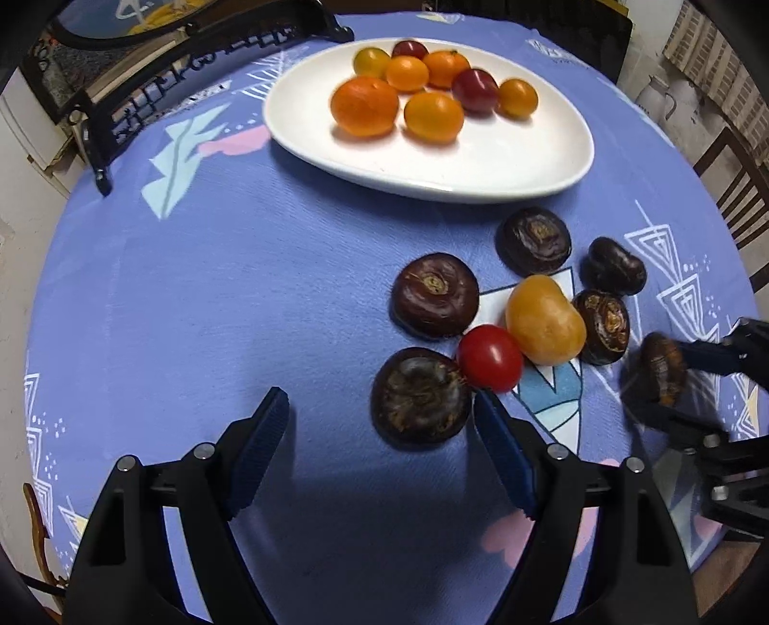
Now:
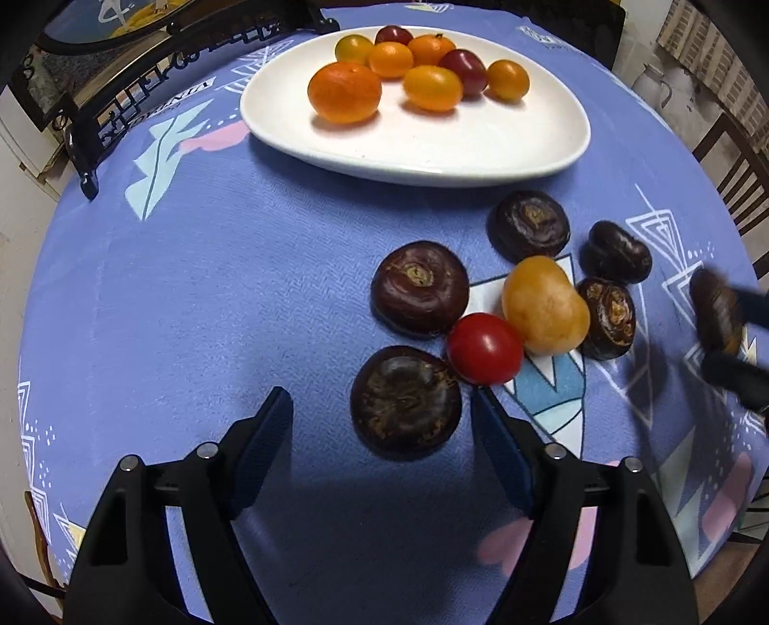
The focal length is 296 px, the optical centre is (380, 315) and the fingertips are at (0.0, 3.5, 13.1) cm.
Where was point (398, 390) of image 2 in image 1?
[415, 387]
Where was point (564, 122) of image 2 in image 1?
[570, 141]
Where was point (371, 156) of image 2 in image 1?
[389, 171]
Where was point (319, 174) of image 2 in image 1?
[340, 185]
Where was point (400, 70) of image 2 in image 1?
[416, 84]
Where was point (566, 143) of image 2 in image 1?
[571, 162]
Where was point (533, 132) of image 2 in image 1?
[540, 151]
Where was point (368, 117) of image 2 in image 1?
[386, 131]
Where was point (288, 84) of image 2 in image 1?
[308, 93]
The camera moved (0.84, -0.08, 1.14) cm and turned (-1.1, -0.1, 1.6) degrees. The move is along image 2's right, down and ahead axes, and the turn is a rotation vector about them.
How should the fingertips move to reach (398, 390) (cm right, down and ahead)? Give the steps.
Match in image 1: (415, 387)
Lens distortion: small
Corrected for the turn = (415, 387) rotated by (1.1, 0.1, -1.6) degrees = (417, 380)
Shift in x = 417 - 398 = 19 px
Pixels from centre = 417 - 380 = 37 px
Depth = (focal length * move right - pixels from centre * move ahead) / shift = (296 * 0.84 - 37 * 1.14) / 19 = (248.64 - 42.18) / 19 = 206.46 / 19 = 10.9 cm
Right of the camera = (x - centre x) * depth / focal length = (398 - 380) * 10.9 / 296 = 0.7 cm
Down from the camera = (y - centre y) * depth / focal length = (390 - 315) * 10.9 / 296 = 2.8 cm
From the fingertips = (right, down, depth) - fingertips = (0.7, 2.8, 10.9) - (0.0, 3.5, 13.1) = (0.7, -0.7, -2.2) cm
Between the fingers? maybe
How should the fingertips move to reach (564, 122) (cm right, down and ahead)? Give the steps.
Match in image 1: (570, 141)
Lens distortion: too large to triangulate
Estimated depth: about 15.1 cm
Right of the camera: about 13.6 cm
Down from the camera: about -14.2 cm
From the fingertips = (right, down, depth) - fingertips = (13.6, -14.2, 15.1) - (0.0, 3.5, 13.1) = (13.6, -17.7, 2.0) cm
Between the fingers? no
